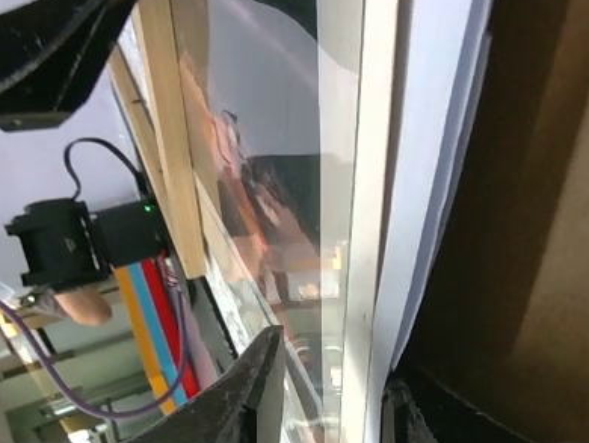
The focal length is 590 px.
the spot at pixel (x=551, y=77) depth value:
7.6 cm
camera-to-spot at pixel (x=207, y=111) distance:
28.4 cm
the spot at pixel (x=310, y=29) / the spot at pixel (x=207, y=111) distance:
15.1 cm
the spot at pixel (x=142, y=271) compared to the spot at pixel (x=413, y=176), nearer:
the spot at pixel (x=413, y=176)
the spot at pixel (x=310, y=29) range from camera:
14.0 cm
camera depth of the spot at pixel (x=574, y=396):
8.7 cm
